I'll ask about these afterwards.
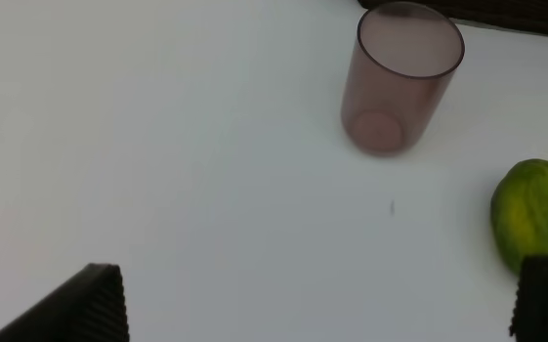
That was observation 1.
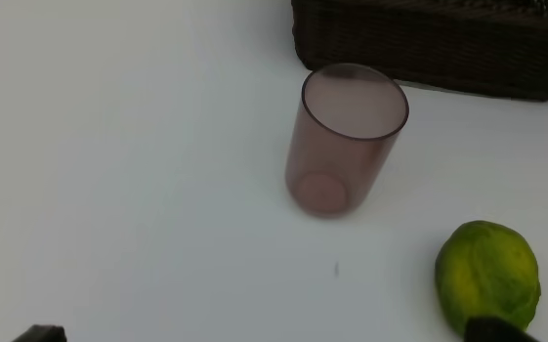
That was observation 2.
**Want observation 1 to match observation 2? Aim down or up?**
up

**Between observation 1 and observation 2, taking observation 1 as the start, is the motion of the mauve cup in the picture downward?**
yes

